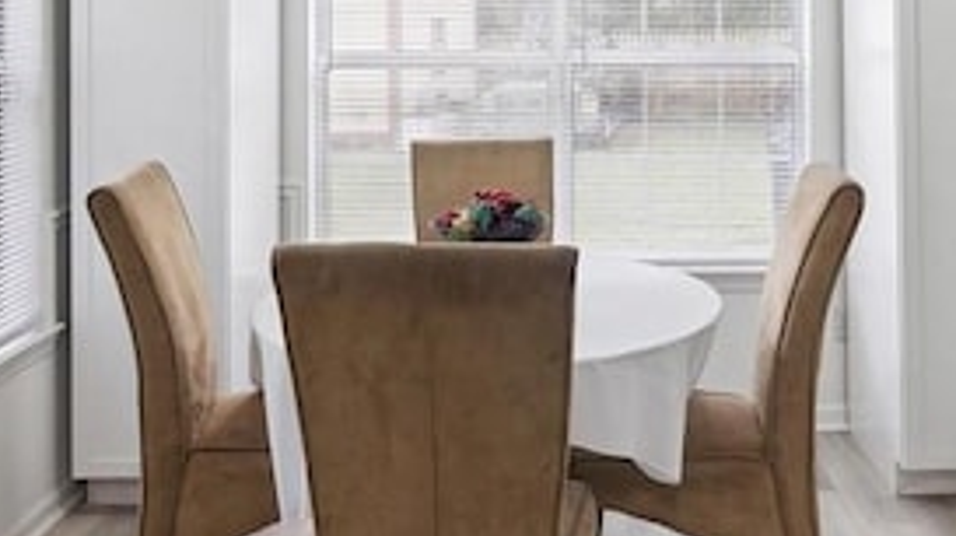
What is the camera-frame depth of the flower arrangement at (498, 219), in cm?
313.3
